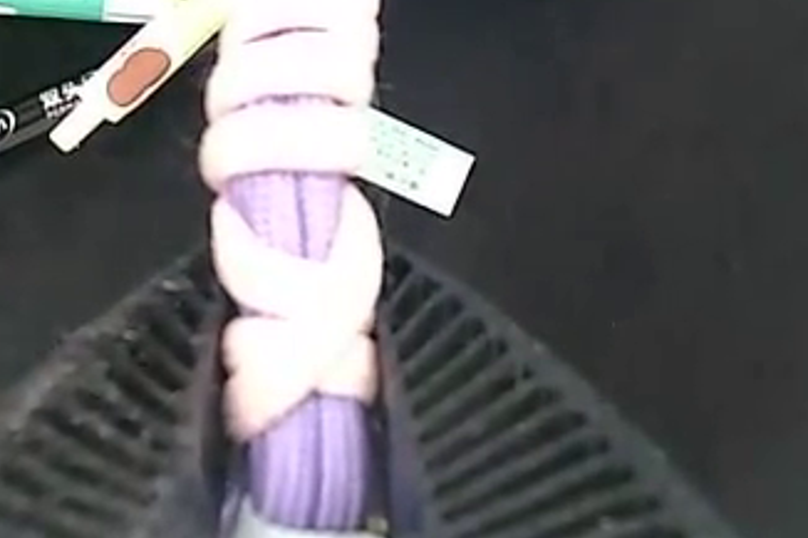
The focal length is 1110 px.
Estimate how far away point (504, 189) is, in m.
0.279
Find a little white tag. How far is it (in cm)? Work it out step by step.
Position in the image: (415, 157)
Edge pixels: (396, 193), (427, 131)
Apparent size = sqrt((427 - 396)^2 + (193 - 131)^2) = 69 px
True size: about 1.7 cm
Distance = focal length * true size / apparent size = 1110 * 1.7 / 69 = 27.3 cm
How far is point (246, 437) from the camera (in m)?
0.107
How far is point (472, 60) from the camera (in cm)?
27.4
